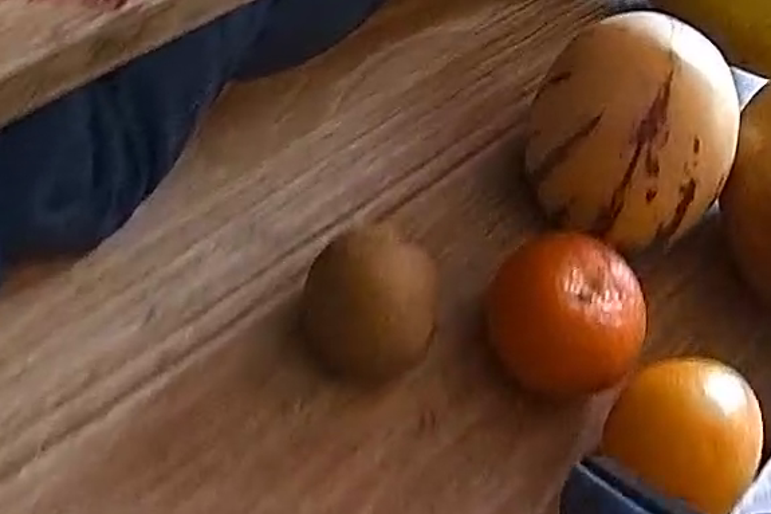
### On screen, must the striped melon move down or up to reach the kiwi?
Down

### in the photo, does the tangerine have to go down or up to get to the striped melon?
Up

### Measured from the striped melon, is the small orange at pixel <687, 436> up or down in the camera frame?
Down

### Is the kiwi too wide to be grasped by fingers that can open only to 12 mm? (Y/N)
Y

